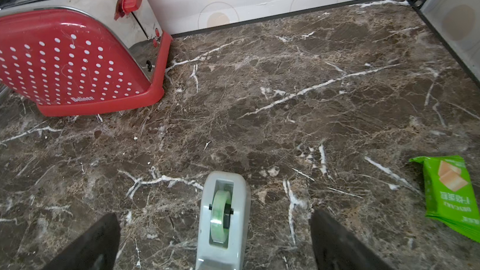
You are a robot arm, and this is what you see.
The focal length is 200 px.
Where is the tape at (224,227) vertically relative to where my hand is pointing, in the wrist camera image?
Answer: 12.1 cm down
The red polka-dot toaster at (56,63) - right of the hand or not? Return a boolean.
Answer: false
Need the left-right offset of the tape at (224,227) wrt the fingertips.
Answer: 1.0 cm right
